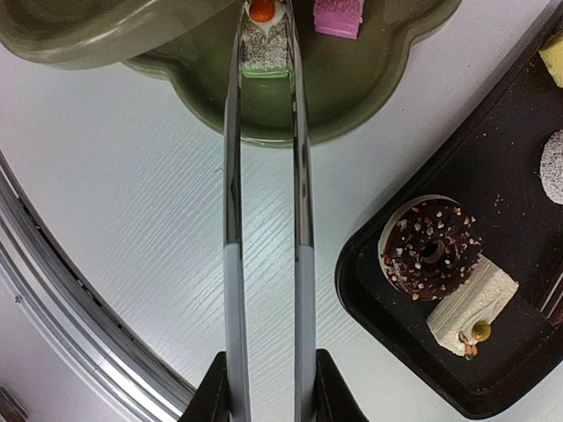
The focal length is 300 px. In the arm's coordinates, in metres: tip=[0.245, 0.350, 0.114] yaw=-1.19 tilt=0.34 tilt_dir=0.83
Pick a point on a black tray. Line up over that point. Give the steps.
Black tray: pixel (486, 167)
Where the gripper would land: (298, 260)
Offset right in the picture ≈ 0.134 m
Offset up in the picture ≈ 0.067 m
Picture right, in the arm's axes = (cos(yaw), sin(yaw)) = (cos(-1.19), sin(-1.19)) = (0.372, -0.928)
Picture up, in the arm's axes = (-sin(yaw), cos(yaw)) = (0.928, 0.372)
Move = offset right × picture right + offset up × picture up = 0.134 × (0.372, -0.928) + 0.067 × (0.928, 0.372) = (0.112, -0.099) m
Target = tip + move = (0.245, 0.350) + (0.112, -0.099) = (0.357, 0.251) m
Distance to move = √(0.112² + (-0.099)²) = 0.149 m
Lined up before moving (within 0.02 m)? 0.149 ≥ 0.02, so no
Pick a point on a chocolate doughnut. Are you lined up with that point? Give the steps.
Chocolate doughnut: pixel (431, 242)
Where the gripper would land: (298, 260)
Offset right in the picture ≈ 0.083 m
Offset up in the picture ≈ 0.021 m
Picture right, in the arm's axes = (cos(yaw), sin(yaw)) = (cos(-1.19), sin(-1.19)) = (0.372, -0.928)
Picture up, in the arm's axes = (-sin(yaw), cos(yaw)) = (0.928, 0.372)
Move = offset right × picture right + offset up × picture up = 0.083 × (0.372, -0.928) + 0.021 × (0.928, 0.372) = (0.050, -0.069) m
Target = tip + move = (0.245, 0.350) + (0.050, -0.069) = (0.295, 0.281) m
Distance to move = √(0.050² + (-0.069)²) = 0.085 m
Lined up (within 0.02 m)? 0.085 ≥ 0.02, so no
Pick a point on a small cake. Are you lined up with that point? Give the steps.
Small cake: pixel (339, 18)
Where the gripper would land: (298, 260)
Offset right in the picture ≈ 0.027 m
Offset up in the picture ≈ 0.152 m
Picture right, in the arm's axes = (cos(yaw), sin(yaw)) = (cos(-1.19), sin(-1.19)) = (0.372, -0.928)
Picture up, in the arm's axes = (-sin(yaw), cos(yaw)) = (0.928, 0.372)
Move = offset right × picture right + offset up × picture up = 0.027 × (0.372, -0.928) + 0.152 × (0.928, 0.372) = (0.151, 0.031) m
Target = tip + move = (0.245, 0.350) + (0.151, 0.031) = (0.396, 0.381) m
Distance to move = √(0.151² + 0.031²) = 0.154 m
Lined up (within 0.02 m)? 0.154 ≥ 0.02, so no
